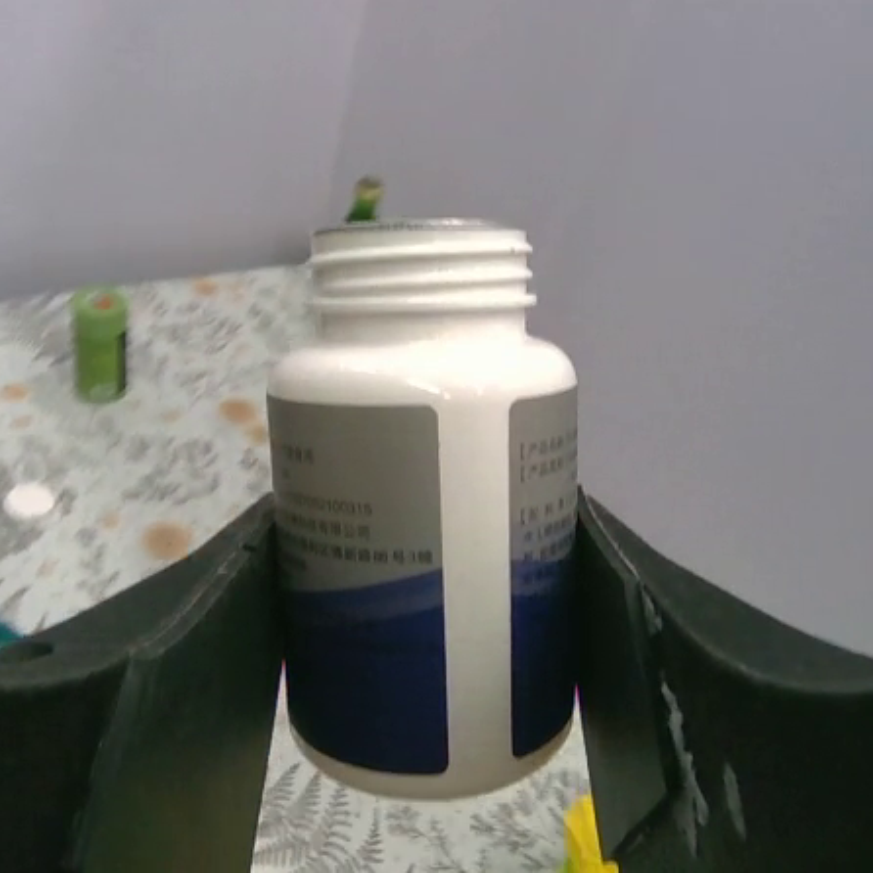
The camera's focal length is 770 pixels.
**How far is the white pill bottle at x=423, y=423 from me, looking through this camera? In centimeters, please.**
10.5 cm.

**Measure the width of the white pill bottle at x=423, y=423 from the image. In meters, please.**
0.046 m.

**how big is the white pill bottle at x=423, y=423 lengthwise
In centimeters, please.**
8.6 cm.

